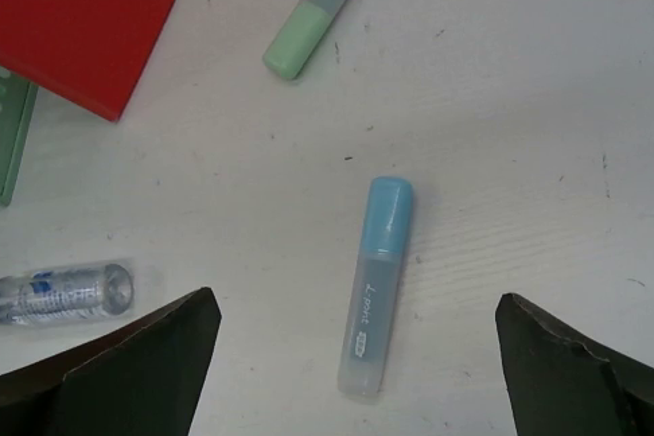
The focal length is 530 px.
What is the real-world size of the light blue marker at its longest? 11.8cm
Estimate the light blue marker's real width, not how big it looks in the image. 2.3cm
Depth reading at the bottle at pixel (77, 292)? 31.0cm
